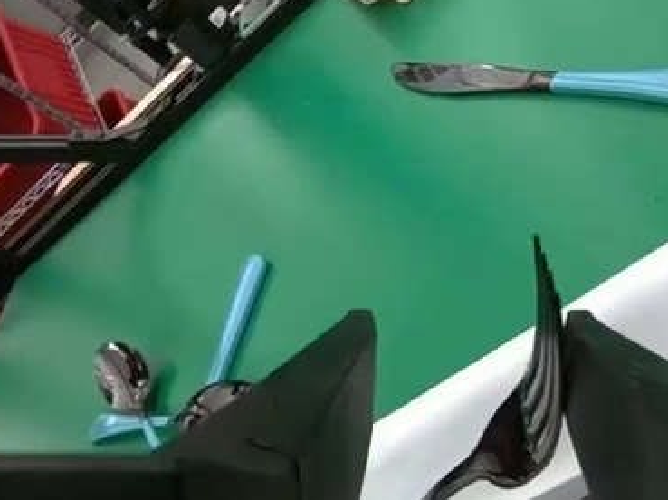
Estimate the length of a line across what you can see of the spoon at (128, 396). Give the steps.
Actual size ≈ 2.4 cm
Edge pixels: (112, 405), (150, 386)
Apparent size = √((150 − 112)² + (405 − 386)²) = 42 px
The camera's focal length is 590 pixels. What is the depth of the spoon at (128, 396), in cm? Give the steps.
Depth = focal length × actual size ÷ apparent size = 590 × 2.4 ÷ 42 = 33.7 cm
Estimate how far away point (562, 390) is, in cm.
10.2
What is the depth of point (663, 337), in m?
0.14
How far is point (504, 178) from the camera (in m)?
0.23
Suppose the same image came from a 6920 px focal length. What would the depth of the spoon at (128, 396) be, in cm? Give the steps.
Depth = focal length × actual size ÷ apparent size = 6920 × 2.4 ÷ 42 = 395.4 cm
